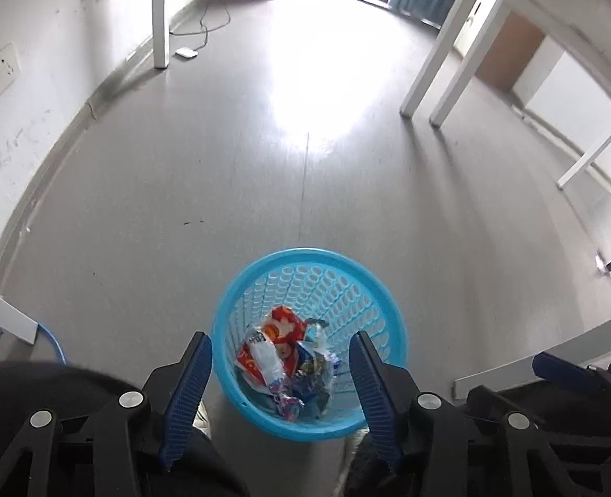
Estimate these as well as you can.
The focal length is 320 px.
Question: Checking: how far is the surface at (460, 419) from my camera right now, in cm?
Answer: 7.0 centimeters

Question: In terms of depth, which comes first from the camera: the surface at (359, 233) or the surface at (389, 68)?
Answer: The surface at (359, 233)

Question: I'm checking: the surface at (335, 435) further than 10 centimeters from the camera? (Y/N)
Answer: Y

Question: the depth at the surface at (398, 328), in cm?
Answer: 42.6 centimeters

